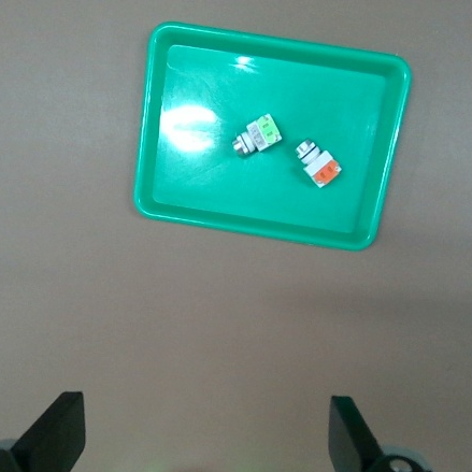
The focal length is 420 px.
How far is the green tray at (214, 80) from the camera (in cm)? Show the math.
Real size ≈ 33.3 cm
Edges: (142, 118), (392, 155)
Apparent size = √((392 − 142)² + (155 − 118)²) = 253 px
Distance from the camera = focal length × real size ÷ apparent size = 420 × 33.3 ÷ 253 = 55.3 cm
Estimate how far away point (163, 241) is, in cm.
61.0
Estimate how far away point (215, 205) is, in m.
0.595
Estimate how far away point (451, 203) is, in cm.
57.7
